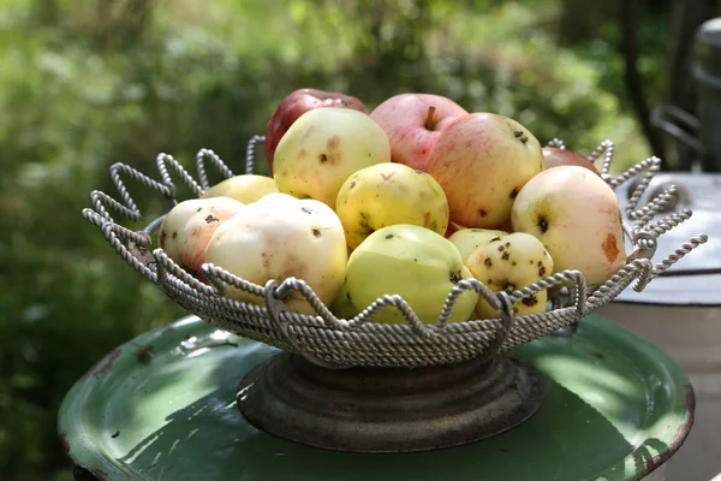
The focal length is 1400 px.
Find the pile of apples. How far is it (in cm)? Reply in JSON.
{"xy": [400, 208], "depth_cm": 85.0}
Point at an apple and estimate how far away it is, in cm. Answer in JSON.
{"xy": [282, 248], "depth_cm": 81.5}
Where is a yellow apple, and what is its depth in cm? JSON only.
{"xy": [389, 201], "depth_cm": 84.8}
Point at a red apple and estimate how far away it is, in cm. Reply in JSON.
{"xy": [484, 167], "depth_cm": 88.9}
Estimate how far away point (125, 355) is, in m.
1.009
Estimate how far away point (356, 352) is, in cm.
78.1
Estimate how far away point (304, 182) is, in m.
0.901
